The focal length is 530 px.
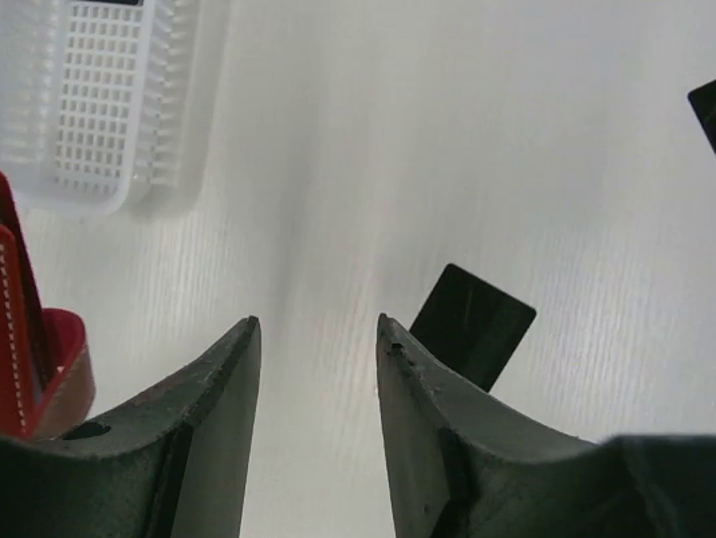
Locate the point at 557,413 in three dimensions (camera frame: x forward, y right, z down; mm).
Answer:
(284, 105, 77)

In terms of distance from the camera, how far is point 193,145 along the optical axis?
0.31 m

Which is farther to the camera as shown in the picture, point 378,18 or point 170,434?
point 378,18

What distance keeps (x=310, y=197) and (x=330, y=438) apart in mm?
138

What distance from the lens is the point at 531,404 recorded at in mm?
286

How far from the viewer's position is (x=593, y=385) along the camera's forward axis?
28.0 centimetres

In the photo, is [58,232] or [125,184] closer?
[125,184]

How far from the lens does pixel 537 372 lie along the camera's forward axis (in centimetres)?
28.4

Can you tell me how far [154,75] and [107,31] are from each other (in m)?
0.06

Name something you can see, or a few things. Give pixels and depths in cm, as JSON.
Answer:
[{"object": "tray", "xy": [103, 106], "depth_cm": 31.1}, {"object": "table", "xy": [331, 173], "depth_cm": 29.4}]

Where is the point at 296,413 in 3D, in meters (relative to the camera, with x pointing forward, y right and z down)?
(0.307, -0.036, 0.084)

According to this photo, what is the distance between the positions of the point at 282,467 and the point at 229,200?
161mm

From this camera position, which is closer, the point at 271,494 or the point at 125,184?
the point at 125,184

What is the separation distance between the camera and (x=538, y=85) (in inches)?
10.79

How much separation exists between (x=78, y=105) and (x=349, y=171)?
0.577 ft

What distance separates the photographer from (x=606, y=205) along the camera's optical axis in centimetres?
27.3

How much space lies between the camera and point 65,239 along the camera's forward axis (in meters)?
0.32

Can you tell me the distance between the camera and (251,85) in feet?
0.98
